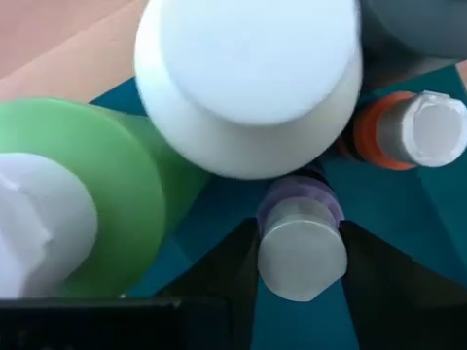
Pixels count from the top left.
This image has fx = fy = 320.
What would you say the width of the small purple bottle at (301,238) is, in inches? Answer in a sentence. The small purple bottle at (301,238) has a width of 0.9 inches.
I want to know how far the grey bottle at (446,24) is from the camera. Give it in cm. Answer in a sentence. The grey bottle at (446,24) is at a depth of 7.0 centimetres.
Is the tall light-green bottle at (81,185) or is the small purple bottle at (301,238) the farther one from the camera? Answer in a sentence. Depth comparison of the tall light-green bottle at (81,185) and the small purple bottle at (301,238): the farther is the small purple bottle.
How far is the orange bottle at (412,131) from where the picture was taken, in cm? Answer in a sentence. The camera is separated from the orange bottle at (412,131) by 11.1 centimetres.
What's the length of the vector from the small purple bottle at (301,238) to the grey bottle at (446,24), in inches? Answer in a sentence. Going straight from the small purple bottle at (301,238) to the grey bottle at (446,24) covers 2.4 inches.
